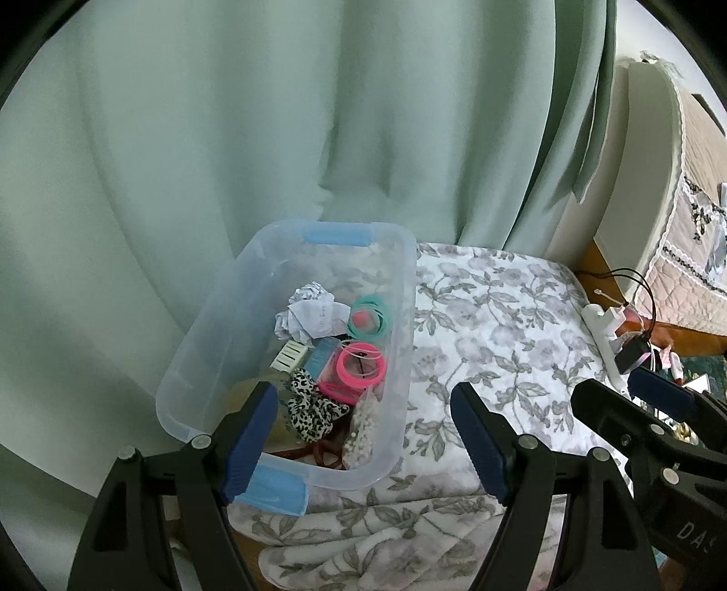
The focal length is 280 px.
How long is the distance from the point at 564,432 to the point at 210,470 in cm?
41.7

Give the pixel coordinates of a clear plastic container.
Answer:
[199, 363]

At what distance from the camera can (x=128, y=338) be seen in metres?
0.204

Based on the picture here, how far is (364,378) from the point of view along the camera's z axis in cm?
34.1

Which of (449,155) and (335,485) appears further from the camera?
(449,155)

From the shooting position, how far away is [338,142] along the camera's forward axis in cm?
42.3

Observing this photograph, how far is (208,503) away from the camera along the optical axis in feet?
0.158

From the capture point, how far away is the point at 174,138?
20.9 centimetres

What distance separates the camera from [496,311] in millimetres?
447

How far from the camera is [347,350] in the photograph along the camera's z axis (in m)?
0.350

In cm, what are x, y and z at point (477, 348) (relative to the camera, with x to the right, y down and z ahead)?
(17.5, 5.6, 39.6)

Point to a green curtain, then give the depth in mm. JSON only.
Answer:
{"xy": [317, 136], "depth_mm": 397}

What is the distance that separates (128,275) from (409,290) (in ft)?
0.930

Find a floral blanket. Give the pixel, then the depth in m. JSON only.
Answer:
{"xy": [491, 328], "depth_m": 0.423}

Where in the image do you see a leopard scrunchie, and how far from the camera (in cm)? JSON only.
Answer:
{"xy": [311, 411], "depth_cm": 27.7}

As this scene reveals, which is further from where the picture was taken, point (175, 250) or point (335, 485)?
point (175, 250)

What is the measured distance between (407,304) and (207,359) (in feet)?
0.664

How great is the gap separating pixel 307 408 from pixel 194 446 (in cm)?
20.8

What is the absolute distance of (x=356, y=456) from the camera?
0.811 feet

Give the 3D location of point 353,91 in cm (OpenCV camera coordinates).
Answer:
(-1.3, -34.4, 33.6)

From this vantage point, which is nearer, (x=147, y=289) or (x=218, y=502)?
(x=218, y=502)

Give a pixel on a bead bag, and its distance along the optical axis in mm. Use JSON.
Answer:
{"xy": [361, 428], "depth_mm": 263}
